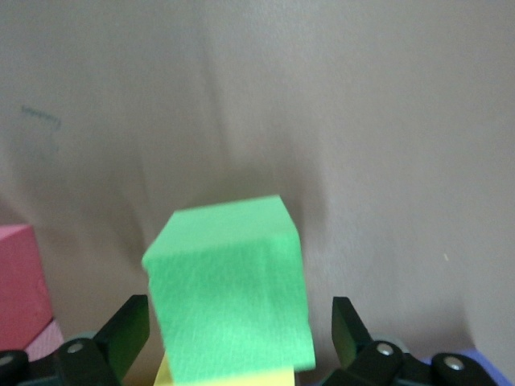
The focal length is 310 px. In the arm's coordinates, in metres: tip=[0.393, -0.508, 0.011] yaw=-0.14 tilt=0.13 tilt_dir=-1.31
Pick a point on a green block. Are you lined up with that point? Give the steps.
Green block: at (228, 285)
Where the gripper would land: (240, 314)
Offset right in the picture ≈ -0.002 m
Offset up in the picture ≈ 0.038 m
Picture right, in the arm's axes = (cos(yaw), sin(yaw)) = (cos(-0.14), sin(-0.14)) = (0.990, -0.140)
Picture up, in the arm's axes = (-sin(yaw), cos(yaw)) = (0.140, 0.990)
Move = offset right × picture right + offset up × picture up = -0.002 × (0.990, -0.140) + 0.038 × (0.140, 0.990) = (0.003, 0.038) m
Goal = tip + move = (0.393, -0.508) + (0.003, 0.038) = (0.396, -0.470) m
Length of the move = √(0.003² + 0.038²) = 0.038 m
Lined up (within 0.02 m)? 0.038 ≥ 0.02, so no
